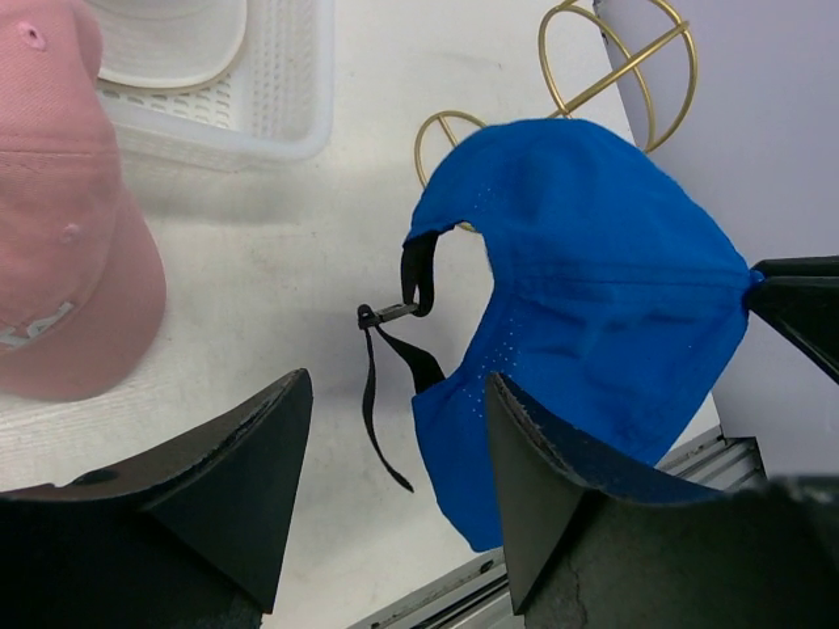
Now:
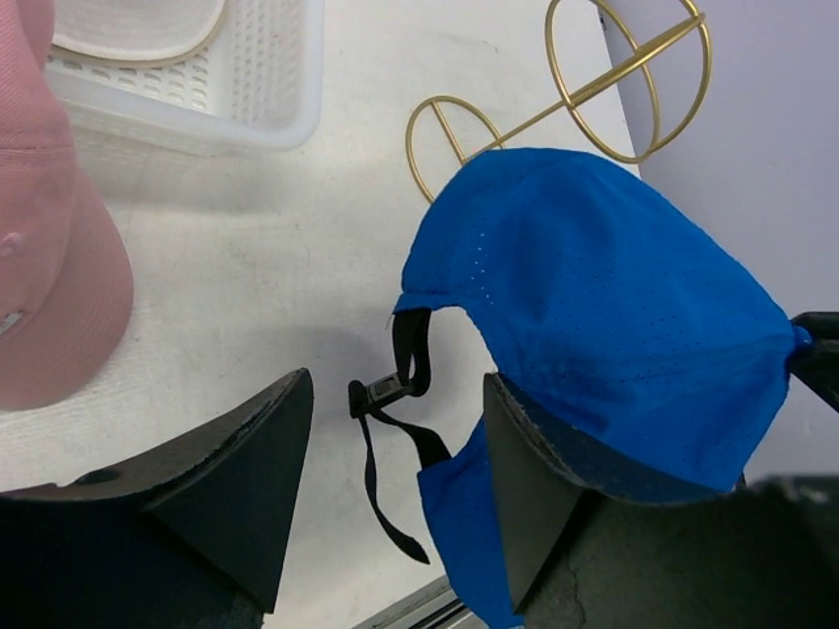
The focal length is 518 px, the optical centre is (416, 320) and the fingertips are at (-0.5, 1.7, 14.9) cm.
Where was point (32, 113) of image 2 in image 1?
[87, 122]
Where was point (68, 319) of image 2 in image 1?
[111, 313]
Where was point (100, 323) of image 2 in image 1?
[137, 319]
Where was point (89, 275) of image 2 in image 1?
[129, 274]
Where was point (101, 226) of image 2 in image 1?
[139, 229]
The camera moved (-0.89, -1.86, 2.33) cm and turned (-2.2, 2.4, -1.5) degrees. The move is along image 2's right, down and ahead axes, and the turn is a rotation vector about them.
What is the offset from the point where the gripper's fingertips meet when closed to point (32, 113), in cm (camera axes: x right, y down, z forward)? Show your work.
In image 1: (87, 122)
Lens distortion: small
With the camera's turn undone = (87, 122) rotated by (2.2, -2.4, 1.5) degrees = (56, 84)
Disparity in y = 84 − 113 = -29 px
Pixels from centre = 84 − 320 = -236 px
Depth = (focal length × move down − pixels from centre × move ahead) ÷ disparity = (518 × (-1.86) − (-236) × 2.33) ÷ (-29) = (-963.48 − (-549.88)) ÷ (-29) = -413.6 ÷ (-29) = 14.3 cm
Right of the camera ≈ -10.8 cm
Down from the camera ≈ -5.8 cm
From the fingertips = (right, down, depth) − fingertips = (-10.8, -5.8, 14.3) − (-0.5, 1.7, 14.9) = (-10.3, -7.5, -0.6) cm
Is that point where the fingertips would close? no
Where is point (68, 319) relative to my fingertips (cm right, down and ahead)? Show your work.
In image 1: (111, 313)
Lens distortion: small
With the camera's turn undone = (111, 313) rotated by (2.2, -2.4, 1.5) degrees = (81, 284)
Disparity in y = 284 − 319 = -35 px
Pixels from centre = 284 − 320 = -36 px
Depth = (focal length × move down − pixels from centre × move ahead) ÷ disparity = (518 × (-1.86) − (-36) × 2.33) ÷ (-35) = (-963.48 − (-83.88)) ÷ (-35) = -879.6 ÷ (-35) = 25.1 cm
Right of the camera ≈ -17.1 cm
Down from the camera ≈ -0.1 cm
From the fingertips = (right, down, depth) − fingertips = (-17.1, -0.1, 25.1) − (-0.5, 1.7, 14.9) = (-16.6, -1.8, 10.2) cm
Is that point where the fingertips would close? no
